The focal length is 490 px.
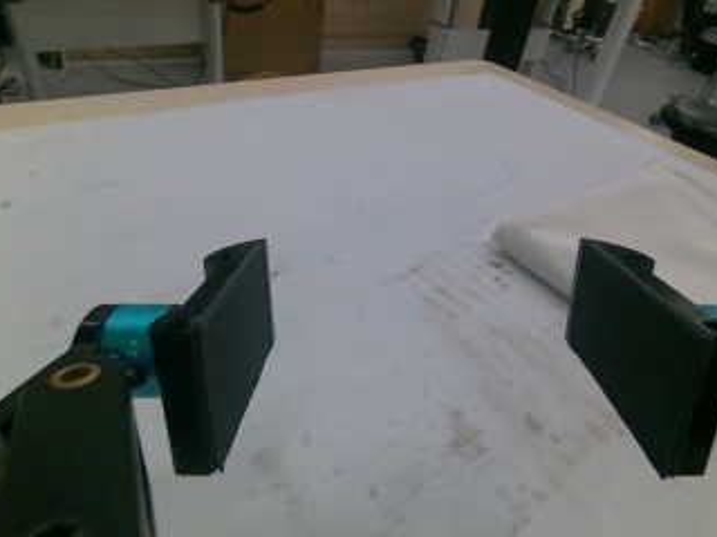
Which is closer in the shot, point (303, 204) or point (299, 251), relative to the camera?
point (299, 251)

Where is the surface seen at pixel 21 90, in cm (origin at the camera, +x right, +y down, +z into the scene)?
(-105.6, -55.9, 156.0)

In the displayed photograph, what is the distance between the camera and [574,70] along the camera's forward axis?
96.85 inches

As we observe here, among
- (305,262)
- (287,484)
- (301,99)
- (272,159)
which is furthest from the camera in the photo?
(301,99)

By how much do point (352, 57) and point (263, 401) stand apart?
258.0cm

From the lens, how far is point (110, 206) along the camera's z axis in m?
0.28

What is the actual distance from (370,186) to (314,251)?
86 millimetres

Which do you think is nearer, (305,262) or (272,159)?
(305,262)

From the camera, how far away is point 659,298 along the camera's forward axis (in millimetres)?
79

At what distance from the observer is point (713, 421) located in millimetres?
71

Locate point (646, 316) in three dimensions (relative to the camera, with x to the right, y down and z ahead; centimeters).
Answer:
(5.0, 0.8, 8.2)

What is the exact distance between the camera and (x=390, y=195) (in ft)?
1.06

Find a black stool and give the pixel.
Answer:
(715, 126)

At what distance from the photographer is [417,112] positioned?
0.45 meters

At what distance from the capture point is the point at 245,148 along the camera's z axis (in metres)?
0.35

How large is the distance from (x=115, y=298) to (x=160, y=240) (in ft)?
0.15

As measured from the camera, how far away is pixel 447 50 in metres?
1.94

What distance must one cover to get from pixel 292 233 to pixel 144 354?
0.20 metres
